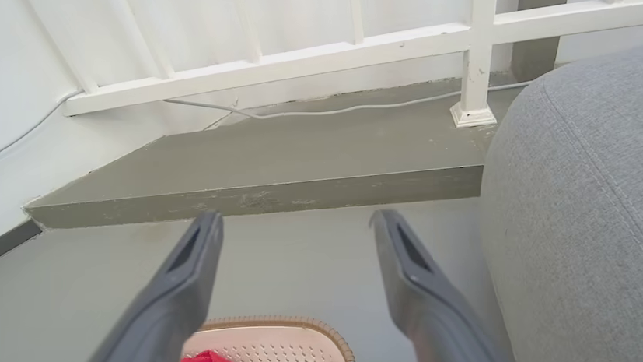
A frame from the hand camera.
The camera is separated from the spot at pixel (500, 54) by 87 centimetres.
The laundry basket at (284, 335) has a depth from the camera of 44 centimetres.
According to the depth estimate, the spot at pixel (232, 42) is 94 centimetres from the camera.
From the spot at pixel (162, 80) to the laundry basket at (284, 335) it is 57 centimetres.
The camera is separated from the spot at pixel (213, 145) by 88 centimetres.
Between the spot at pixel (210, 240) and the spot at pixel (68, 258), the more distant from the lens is the spot at pixel (68, 258).
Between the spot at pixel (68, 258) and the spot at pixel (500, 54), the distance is 105 centimetres.
